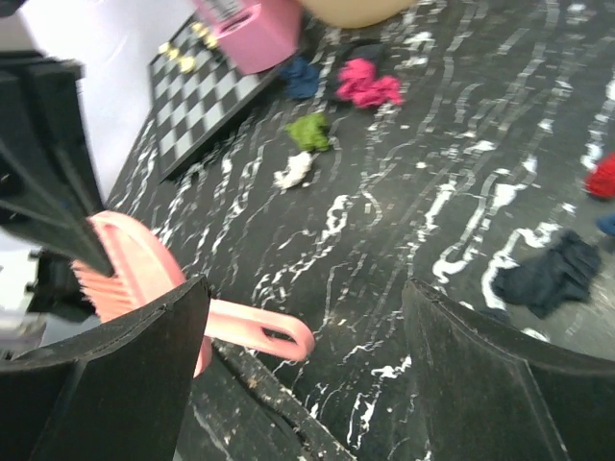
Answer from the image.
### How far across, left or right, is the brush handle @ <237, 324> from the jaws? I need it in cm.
Looks like 3.4 centimeters to the left.

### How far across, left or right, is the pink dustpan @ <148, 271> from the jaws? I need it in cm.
Looks like 8.8 centimeters to the left.

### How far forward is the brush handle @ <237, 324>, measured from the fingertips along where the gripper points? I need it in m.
The brush handle @ <237, 324>: 0.006 meters.

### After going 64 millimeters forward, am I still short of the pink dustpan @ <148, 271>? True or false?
False.

